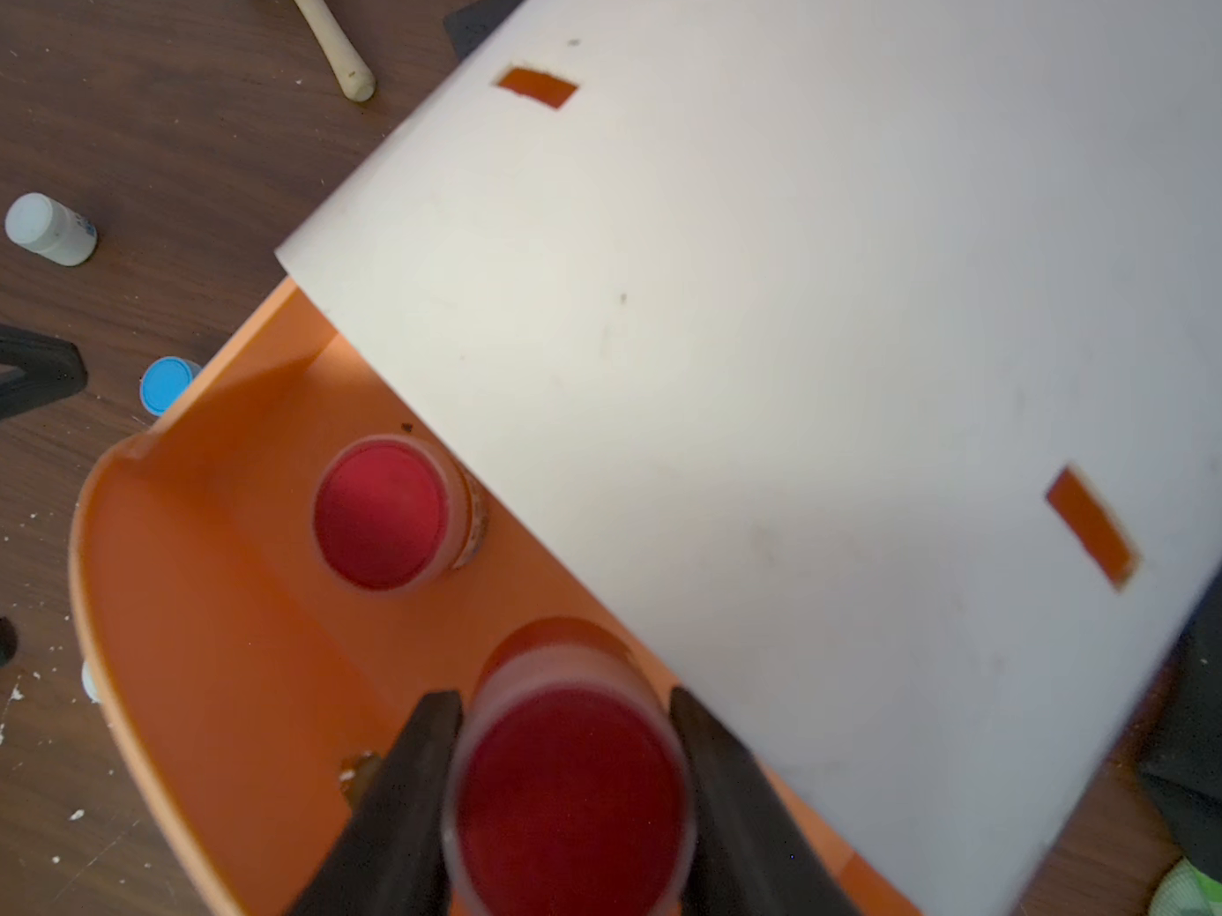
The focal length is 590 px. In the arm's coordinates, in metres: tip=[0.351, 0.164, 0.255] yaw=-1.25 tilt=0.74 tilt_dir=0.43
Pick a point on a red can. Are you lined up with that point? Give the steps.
Red can: pixel (572, 810)
Going straight down, the gripper lands at: (543, 729)
Gap right in the image ≈ 0.006 m
Gap up in the image ≈ -0.002 m
Image right, in the arm's axes = (cos(yaw), sin(yaw)) = (cos(-1.25), sin(-1.25)) = (0.315, -0.949)
Image up, in the arm's axes = (-sin(yaw), cos(yaw)) = (0.949, 0.315)
Move = gap right × image right + gap up × image up = 0.006 × (0.315, -0.949) + (-0.002) × (0.949, 0.315) = (0.000, -0.006) m
Goal = tip + move = (0.351, 0.164) + (0.000, -0.006) = (0.351, 0.158) m
Distance to move = √(0.000² + (-0.006)²) = 0.006 m
Lined up (within 0.02 m)? 0.006 < 0.02, so yes
